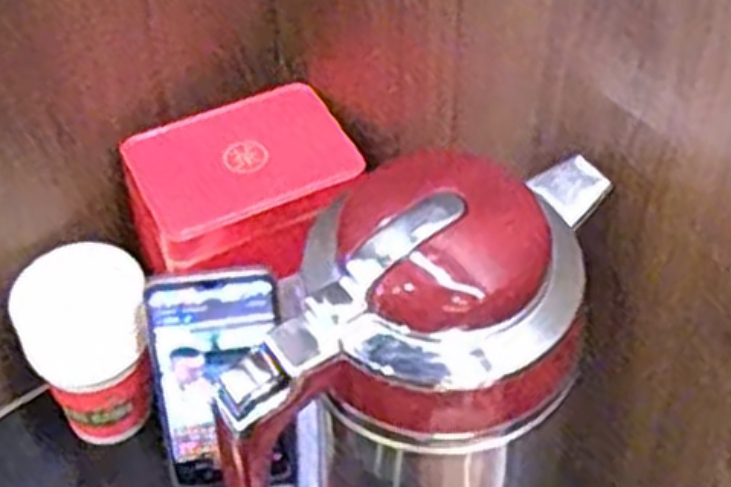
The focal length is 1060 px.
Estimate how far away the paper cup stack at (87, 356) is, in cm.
69.9
